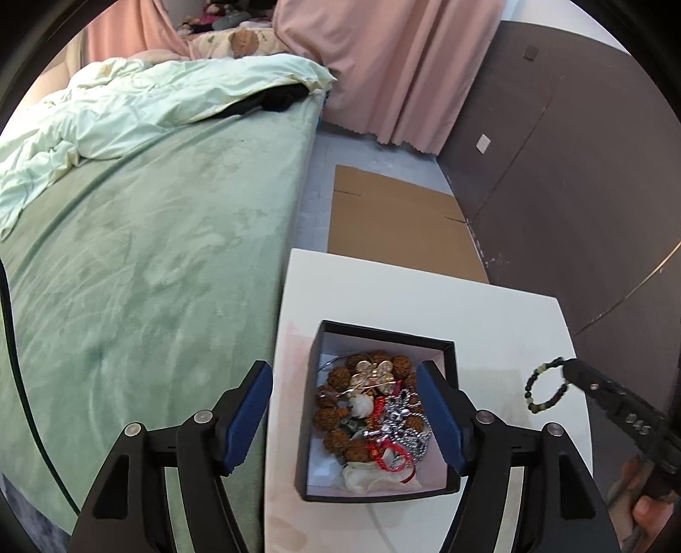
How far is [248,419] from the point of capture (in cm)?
8.0

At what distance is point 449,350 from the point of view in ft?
0.60

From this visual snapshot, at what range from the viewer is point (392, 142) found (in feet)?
4.66

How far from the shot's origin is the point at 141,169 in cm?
29.8

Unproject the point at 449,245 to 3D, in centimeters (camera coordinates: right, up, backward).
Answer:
(46.2, 21.7, -105.2)

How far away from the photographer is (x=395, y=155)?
1.42 meters

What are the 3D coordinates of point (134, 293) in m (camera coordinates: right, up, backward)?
(-0.207, 0.003, -0.201)

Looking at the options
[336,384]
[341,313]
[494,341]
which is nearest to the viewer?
[336,384]

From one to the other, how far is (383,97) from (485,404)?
1535 mm

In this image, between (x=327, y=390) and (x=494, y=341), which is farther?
(x=494, y=341)

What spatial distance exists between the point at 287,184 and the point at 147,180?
0.23 meters

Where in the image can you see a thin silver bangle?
[330, 362]

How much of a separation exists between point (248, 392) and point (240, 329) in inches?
5.63

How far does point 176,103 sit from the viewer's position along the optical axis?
1.142 ft

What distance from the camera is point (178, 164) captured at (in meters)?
0.32

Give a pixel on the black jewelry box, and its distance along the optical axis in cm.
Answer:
[327, 479], 16.0 cm

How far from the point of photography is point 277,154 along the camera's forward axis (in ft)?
1.28

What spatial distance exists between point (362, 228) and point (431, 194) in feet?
1.80

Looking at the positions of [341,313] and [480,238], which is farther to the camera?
[480,238]
